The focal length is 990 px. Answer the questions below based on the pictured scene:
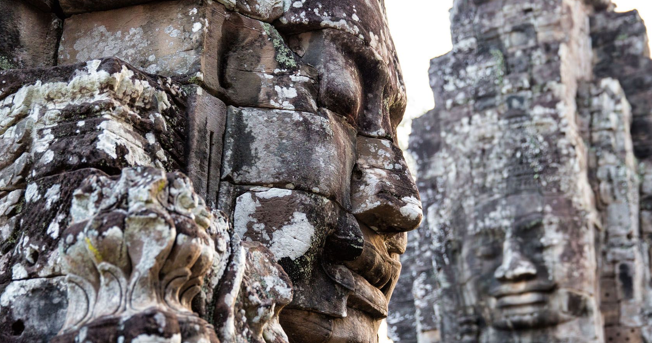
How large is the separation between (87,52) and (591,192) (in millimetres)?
10636

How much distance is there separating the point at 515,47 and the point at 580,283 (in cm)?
346

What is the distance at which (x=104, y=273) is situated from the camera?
236 cm

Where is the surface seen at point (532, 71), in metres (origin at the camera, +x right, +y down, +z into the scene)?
(2.84, -1.37, 13.64)

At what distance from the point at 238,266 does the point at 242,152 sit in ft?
3.55

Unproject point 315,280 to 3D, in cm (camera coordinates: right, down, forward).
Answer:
(-4, 41, 376)

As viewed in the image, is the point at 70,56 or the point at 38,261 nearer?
the point at 38,261

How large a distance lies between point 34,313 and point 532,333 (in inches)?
418

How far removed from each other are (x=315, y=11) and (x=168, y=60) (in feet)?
2.26

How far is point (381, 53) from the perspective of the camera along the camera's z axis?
14.0 feet

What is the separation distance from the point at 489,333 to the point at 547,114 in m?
3.04

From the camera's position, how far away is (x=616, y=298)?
13.3 metres

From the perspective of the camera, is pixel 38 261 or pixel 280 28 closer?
pixel 38 261

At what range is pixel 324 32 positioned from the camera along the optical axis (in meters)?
4.05

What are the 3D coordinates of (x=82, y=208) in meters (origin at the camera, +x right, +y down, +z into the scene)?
(-0.63, 0.09, 2.55)

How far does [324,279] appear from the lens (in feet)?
12.5

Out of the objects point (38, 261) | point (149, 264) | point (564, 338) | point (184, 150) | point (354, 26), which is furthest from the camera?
point (564, 338)

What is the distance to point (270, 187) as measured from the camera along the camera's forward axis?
3696mm

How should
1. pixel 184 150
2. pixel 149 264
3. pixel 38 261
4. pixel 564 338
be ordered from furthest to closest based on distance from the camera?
1. pixel 564 338
2. pixel 184 150
3. pixel 38 261
4. pixel 149 264

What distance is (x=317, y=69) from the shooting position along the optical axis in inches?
158

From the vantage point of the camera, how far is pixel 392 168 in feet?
14.0

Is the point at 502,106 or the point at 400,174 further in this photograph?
the point at 502,106

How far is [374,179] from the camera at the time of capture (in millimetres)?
4094
